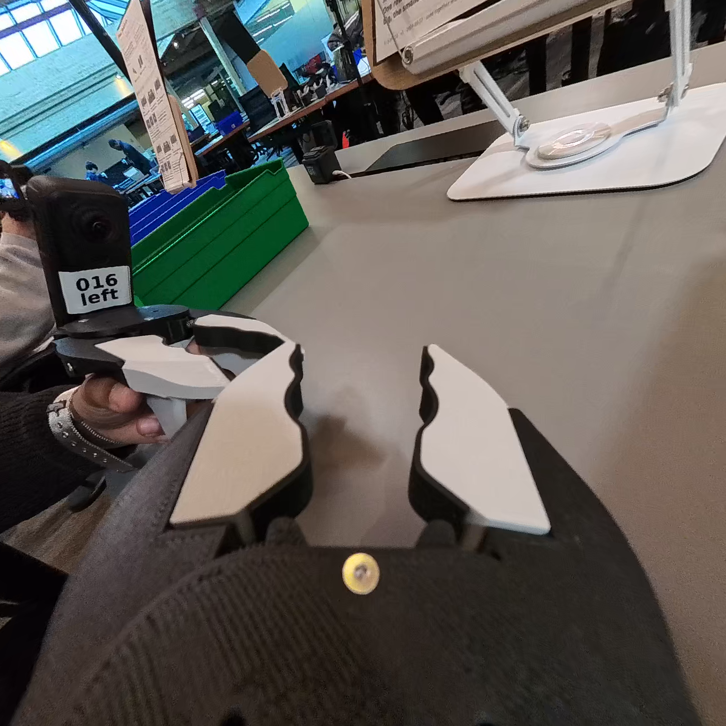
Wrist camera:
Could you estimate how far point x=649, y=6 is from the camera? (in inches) around 50.6 in
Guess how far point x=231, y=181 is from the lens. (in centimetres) around 58.2 cm
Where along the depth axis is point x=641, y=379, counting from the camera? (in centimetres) around 16.0 cm
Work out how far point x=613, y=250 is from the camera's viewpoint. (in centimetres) around 22.1 cm
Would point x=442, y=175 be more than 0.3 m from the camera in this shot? yes
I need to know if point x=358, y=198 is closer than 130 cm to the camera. yes
